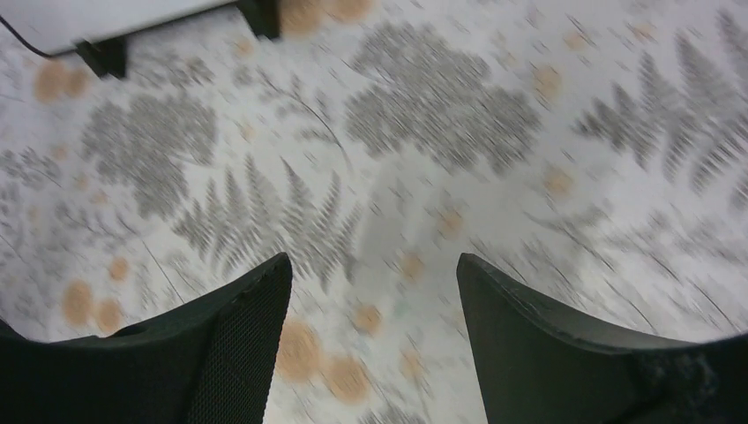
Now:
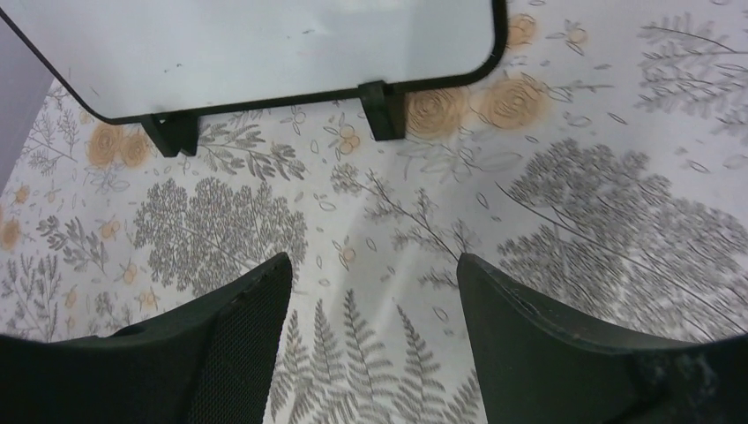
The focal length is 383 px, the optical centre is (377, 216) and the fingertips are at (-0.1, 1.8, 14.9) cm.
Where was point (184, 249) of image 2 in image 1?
[126, 154]
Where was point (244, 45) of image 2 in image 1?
out of view
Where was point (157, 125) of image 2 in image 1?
[91, 52]
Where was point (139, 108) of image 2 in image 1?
[74, 39]
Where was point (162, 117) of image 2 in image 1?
[98, 48]
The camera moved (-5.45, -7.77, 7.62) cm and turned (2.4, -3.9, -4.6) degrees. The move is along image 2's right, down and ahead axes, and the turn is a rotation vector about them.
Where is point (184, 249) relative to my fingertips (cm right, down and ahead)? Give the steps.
Match in image 1: (126, 154)
Lens distortion: small
Corrected for the turn = (126, 154) rotated by (-2.4, 3.9, 4.6) degrees = (168, 155)
Shift in y = 155 − 249 = -94 px
Pixels from centre = 155 − 216 = -61 px
Depth = (focal length × move down − pixels from centre × move ahead) / shift = (383 × (-7.77) − (-61) × 7.62) / (-94) = (-2975.91 − (-464.82)) / (-94) = -2511.09 / (-94) = 26.7 cm
Right of the camera = (x − centre x) × depth / focal length = (184 − 377) × 26.7 / 383 = -13.5 cm
Down from the camera = (y − centre y) × depth / focal length = (249 − 216) × 26.7 / 383 = 2.3 cm
Offset = (right, down, depth) − fingertips = (-13.5, 2.3, 26.7) − (-0.1, 1.8, 14.9) = (-13.4, 0.5, 11.8) cm
Would the fingertips close on that exact spot? no
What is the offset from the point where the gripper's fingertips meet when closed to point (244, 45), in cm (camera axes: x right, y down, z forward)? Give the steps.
Match in image 1: out of view, so can't triangulate
Depth by eye ≈ 19.1 cm
Right of the camera = (x − centre x) × depth / focal length = (244 − 377) × 19.1 / 383 = -6.6 cm
Down from the camera = (y − centre y) × depth / focal length = (45 − 216) × 19.1 / 383 = -8.5 cm
Offset = (right, down, depth) − fingertips = (-6.6, -8.5, 19.1) − (-0.1, 1.8, 14.9) = (-6.5, -10.3, 4.2) cm
Would the fingertips close on that exact spot? no
